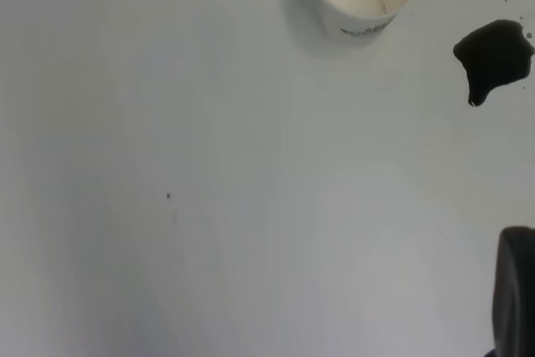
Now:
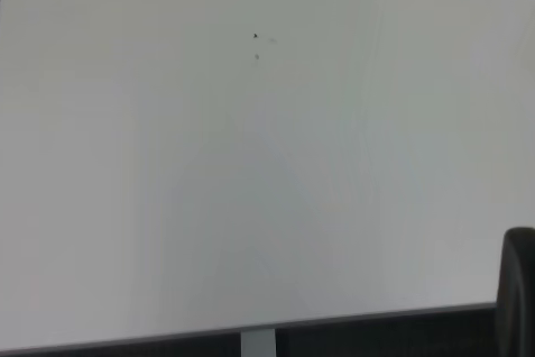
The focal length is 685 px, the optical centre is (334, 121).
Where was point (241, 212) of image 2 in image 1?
out of view
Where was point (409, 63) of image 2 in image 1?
[318, 203]
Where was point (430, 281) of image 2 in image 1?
out of view
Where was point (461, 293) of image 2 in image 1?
out of view
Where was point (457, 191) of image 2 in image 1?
[377, 322]
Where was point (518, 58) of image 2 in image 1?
[411, 180]
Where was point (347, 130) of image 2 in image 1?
[275, 285]
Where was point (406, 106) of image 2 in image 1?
[322, 248]
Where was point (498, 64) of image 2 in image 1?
[395, 189]
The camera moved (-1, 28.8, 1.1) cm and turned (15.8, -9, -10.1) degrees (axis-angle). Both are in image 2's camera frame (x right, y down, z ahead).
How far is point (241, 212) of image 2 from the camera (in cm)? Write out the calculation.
In image 1: out of view, so can't triangulate
Depth ~ 49.9 cm
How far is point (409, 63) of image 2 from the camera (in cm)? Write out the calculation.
In image 1: (318, 203)
Lens distortion: small
Corrected for the turn = (318, 203) rotated by (-15.8, 9, 10.1) degrees = (396, 413)
Parallax in y = 413 - 63 = 350 px
Pixels from centre = 413 - 121 = 292 px
Depth = (focal length * move down - pixels from centre * move ahead) / parallax = (685 * 28.8 - 292 * 1.1) / 350 = (19728 - 321.2) / 350 = 19406.8 / 350 = 55.4 cm
